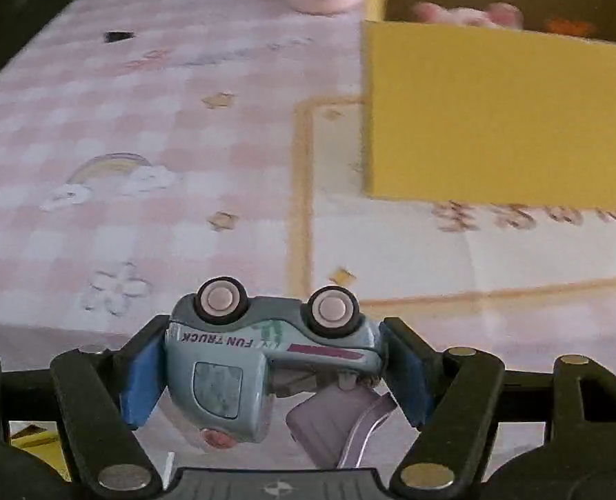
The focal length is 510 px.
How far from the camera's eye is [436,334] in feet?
0.84

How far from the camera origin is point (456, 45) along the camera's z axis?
0.23m

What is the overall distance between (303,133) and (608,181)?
0.720ft

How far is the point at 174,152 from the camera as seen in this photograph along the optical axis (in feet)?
1.21

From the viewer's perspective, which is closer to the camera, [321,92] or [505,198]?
[505,198]

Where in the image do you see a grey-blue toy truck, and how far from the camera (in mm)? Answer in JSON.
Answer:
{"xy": [265, 354], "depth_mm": 114}

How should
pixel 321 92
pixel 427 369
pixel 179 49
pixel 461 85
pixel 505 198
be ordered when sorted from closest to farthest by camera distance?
pixel 427 369 < pixel 461 85 < pixel 505 198 < pixel 321 92 < pixel 179 49

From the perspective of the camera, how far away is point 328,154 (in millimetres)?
356

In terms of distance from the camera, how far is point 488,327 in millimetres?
257

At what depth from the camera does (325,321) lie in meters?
0.12

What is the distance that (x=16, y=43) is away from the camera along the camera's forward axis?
1.773 ft

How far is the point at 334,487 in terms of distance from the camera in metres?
0.06

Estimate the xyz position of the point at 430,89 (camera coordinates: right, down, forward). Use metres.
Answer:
(0.065, -0.084, 0.258)

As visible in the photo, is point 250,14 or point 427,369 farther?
point 250,14

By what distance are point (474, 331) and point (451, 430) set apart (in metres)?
0.20

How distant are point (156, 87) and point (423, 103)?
276 mm

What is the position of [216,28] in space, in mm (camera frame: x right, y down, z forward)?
(-97, -239, 516)

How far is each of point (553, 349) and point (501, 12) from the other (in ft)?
0.80
